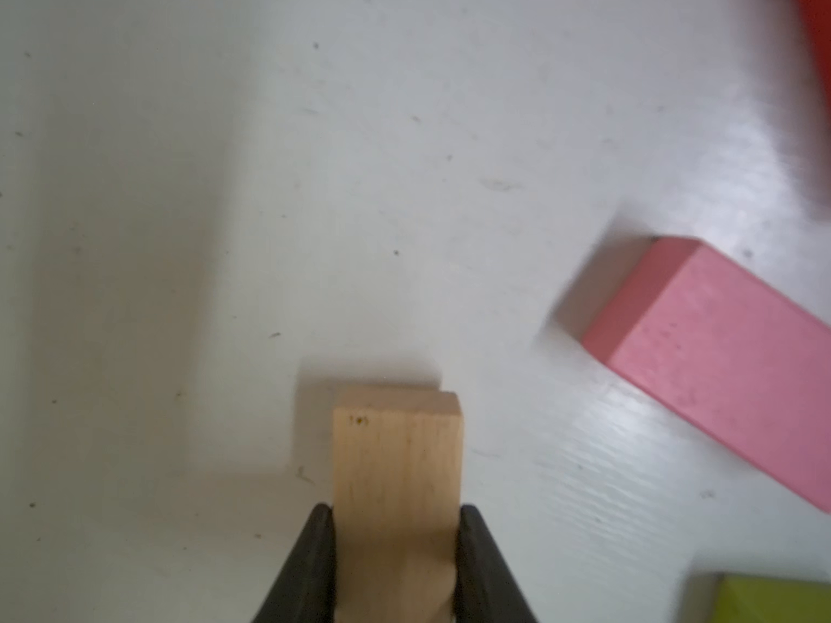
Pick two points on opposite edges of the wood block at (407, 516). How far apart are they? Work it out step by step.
Physical span ~ 2.7 cm
Edges: (333, 515), (458, 517)
Span in pixels = sqrt((458 - 333)**2 + (517 - 515)**2) = 125 px
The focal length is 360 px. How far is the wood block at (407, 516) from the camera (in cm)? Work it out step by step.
Distance from the camera = focal length * physical span / span in pixels = 360 * 2.7 / 125 = 7.8 cm
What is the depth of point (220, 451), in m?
0.113
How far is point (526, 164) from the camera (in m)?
0.080
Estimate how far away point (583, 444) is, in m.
0.095
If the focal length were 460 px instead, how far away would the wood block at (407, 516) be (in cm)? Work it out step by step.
Distance from the camera = focal length * physical span / span in pixels = 460 * 2.7 / 125 = 9.9 cm
